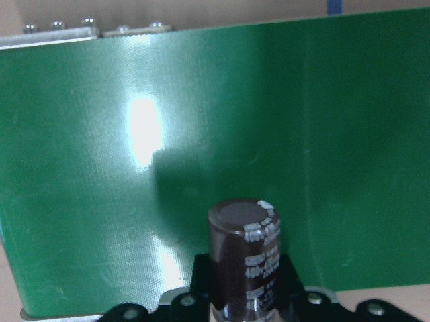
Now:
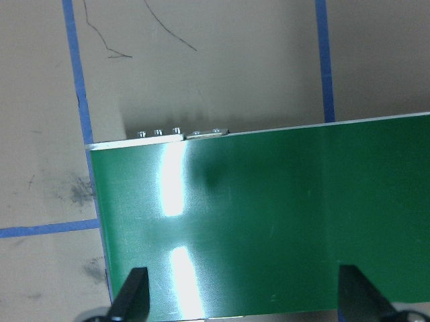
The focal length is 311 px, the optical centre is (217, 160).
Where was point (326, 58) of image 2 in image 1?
out of view
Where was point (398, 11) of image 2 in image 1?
out of view
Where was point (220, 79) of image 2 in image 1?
out of view
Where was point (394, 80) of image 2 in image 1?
out of view
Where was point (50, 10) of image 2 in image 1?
out of view
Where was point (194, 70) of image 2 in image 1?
out of view
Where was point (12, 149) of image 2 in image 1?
out of view
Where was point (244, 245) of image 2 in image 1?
[203, 208]
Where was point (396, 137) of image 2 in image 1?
out of view
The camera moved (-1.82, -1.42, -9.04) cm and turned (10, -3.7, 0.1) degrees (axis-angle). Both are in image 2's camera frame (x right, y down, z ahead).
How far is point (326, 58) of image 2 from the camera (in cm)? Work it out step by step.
In image 1: out of view, so can't triangulate
Depth ≈ 29.5 cm
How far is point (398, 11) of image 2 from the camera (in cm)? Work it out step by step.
In image 1: out of view, so can't triangulate
Depth ≈ 28.7 cm
